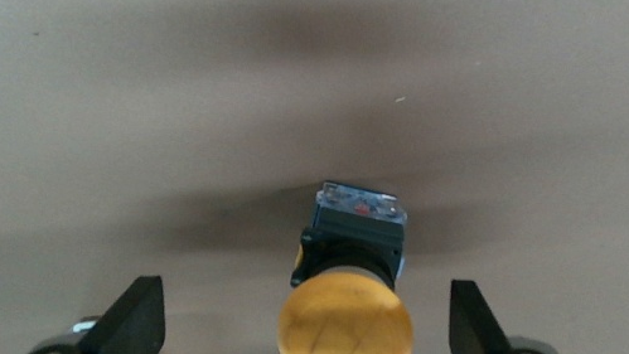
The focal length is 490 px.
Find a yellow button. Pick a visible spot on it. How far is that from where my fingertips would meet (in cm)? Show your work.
Where the fingertips would meet: at (311, 292), depth ~ 16.4 cm
Yellow button: at (344, 326), depth ~ 13.4 cm
Ahead = object depth - fingertip depth = 13.4 - 16.4 = -3.0 cm
Right of the fingertips ~ 1.1 cm
Down from the fingertips ~ -0.1 cm
Distance = sqrt(ahead**2 + right**2 + down**2) = sqrt((-3.0)**2 + 1.1**2 + (-0.1)**2) = 3.2 cm
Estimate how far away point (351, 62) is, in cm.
19.3
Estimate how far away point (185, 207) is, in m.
0.210
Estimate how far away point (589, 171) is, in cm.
20.4
